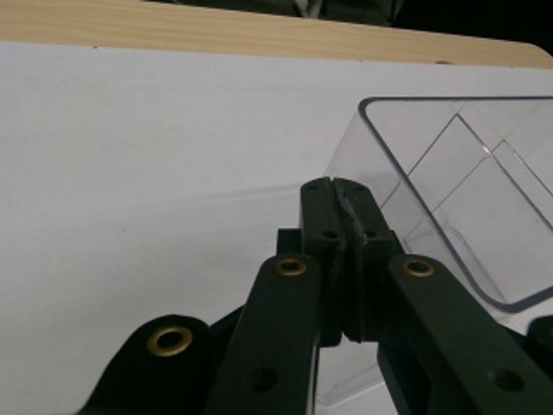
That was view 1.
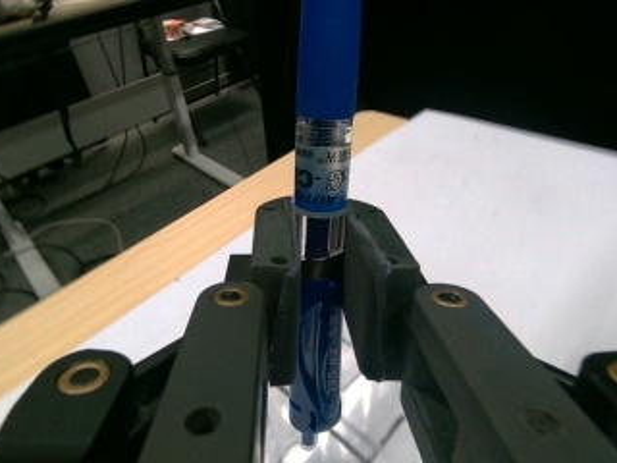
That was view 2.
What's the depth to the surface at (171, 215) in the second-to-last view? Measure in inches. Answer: Around 7 inches.
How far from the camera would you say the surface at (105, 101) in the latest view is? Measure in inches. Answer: Around 54 inches.
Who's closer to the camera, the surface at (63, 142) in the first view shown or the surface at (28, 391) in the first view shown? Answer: The surface at (28, 391) in the first view shown.
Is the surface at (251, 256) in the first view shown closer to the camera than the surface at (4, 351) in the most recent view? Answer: Yes.
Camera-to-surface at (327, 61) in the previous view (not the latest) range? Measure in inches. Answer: Around 12 inches.
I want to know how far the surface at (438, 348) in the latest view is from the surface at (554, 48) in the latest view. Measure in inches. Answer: Around 29 inches.
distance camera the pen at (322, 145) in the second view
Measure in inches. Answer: Around 3 inches.
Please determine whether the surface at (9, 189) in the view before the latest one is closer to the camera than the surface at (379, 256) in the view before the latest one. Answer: No.
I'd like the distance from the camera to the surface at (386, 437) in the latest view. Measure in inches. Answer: Around 9 inches.
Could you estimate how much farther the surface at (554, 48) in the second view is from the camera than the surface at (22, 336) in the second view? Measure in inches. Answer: Around 13 inches.
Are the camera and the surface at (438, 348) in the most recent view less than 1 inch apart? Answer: No.
